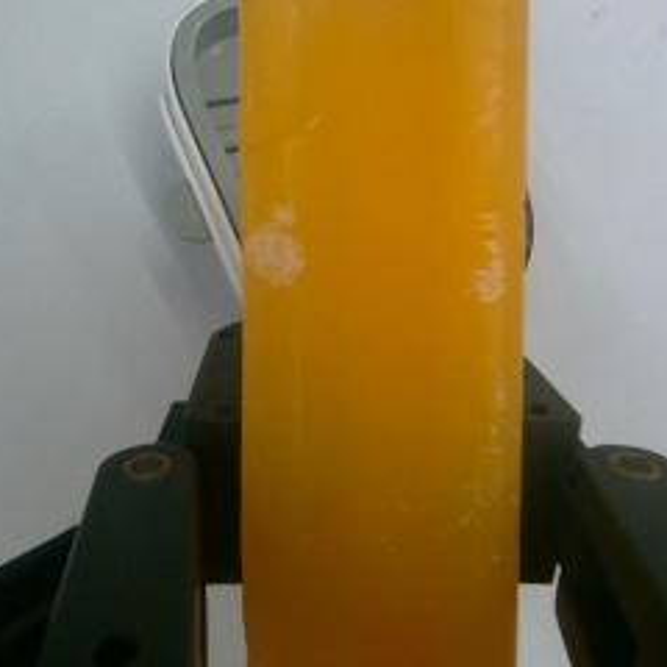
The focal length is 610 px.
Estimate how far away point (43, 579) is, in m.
0.068
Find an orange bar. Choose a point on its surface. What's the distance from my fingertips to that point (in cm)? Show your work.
Where the fingertips would meet: pixel (349, 379), depth ≈ 11.2 cm
Orange bar: pixel (382, 81), depth ≈ 6.6 cm
Forward = object depth - fingertip depth = 6.6 - 11.2 = -4.6 cm
Right of the fingertips ≈ 0.0 cm
Down from the fingertips ≈ -3.6 cm
Straight-line distance = sqrt(forward^2 + right^2 + down^2) = sqrt((-4.6)^2 + 0.0^2 + (-3.6)^2) = 5.8 cm
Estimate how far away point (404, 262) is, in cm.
6.7
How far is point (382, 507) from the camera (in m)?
0.069
